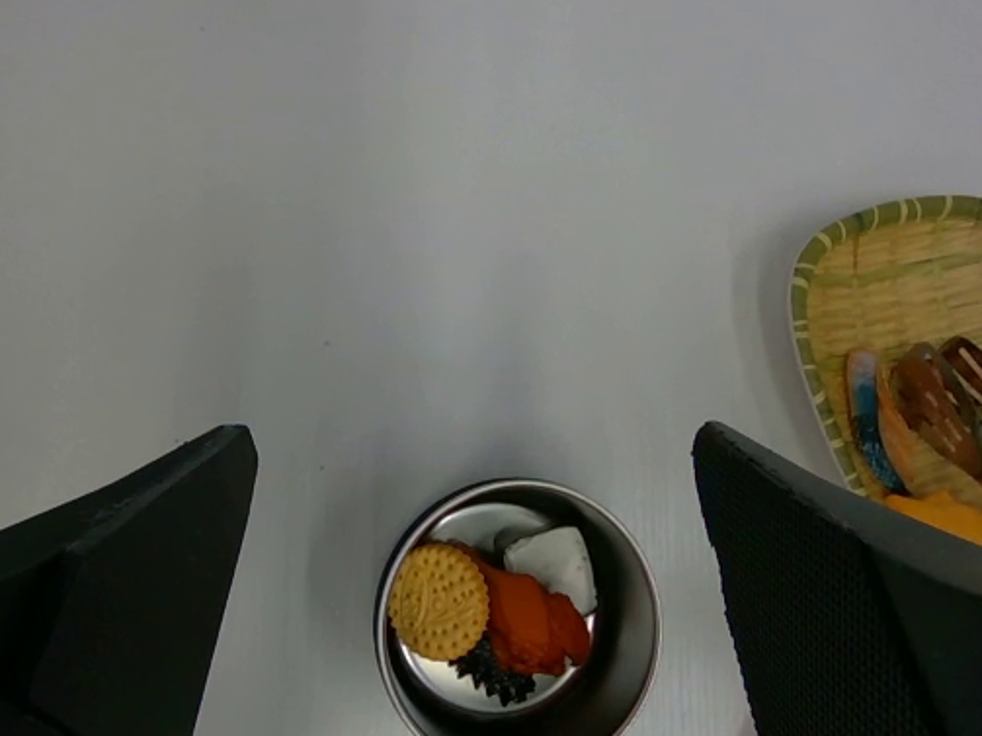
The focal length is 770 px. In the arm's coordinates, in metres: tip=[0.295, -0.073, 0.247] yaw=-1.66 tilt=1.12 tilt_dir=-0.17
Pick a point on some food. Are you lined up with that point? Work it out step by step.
Food: at (438, 602)
Spot straight below the gripper: (397, 497)
Error right in the picture ≈ 0.015 m
Error up in the picture ≈ -0.045 m
Picture right, in the arm's axes = (cos(yaw), sin(yaw)) = (cos(-1.66), sin(-1.66)) = (-0.089, -0.996)
Picture up, in the arm's axes = (-sin(yaw), cos(yaw)) = (0.996, -0.089)
Move = error right × picture right + error up × picture up = 0.015 × (-0.089, -0.996) + (-0.045) × (0.996, -0.089) = (-0.046, -0.011) m
New position = tip + move = (0.295, -0.073) + (-0.046, -0.011) = (0.249, -0.084) m
Distance to move = √((-0.046)² + (-0.011)²) = 0.047 m
Lined up (within 0.02 m)? 0.047 ≥ 0.02, so no
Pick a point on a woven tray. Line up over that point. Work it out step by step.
Woven tray: at (902, 274)
Spot straight below the gripper: (397, 497)
Error right in the picture ≈ 0.275 m
Error up in the picture ≈ 0.123 m
Picture right, in the arm's axes = (cos(yaw), sin(yaw)) = (cos(-1.66), sin(-1.66)) = (-0.089, -0.996)
Picture up, in the arm's axes = (-sin(yaw), cos(yaw)) = (0.996, -0.089)
Move = error right × picture right + error up × picture up = 0.275 × (-0.089, -0.996) + 0.123 × (0.996, -0.089) = (0.098, -0.285) m
New position = tip + move = (0.295, -0.073) + (0.098, -0.285) = (0.393, -0.358) m
Distance to move = √(0.098² + (-0.285)²) = 0.301 m
Lined up before moving (within 0.02 m)? 0.301 ≥ 0.02, so no
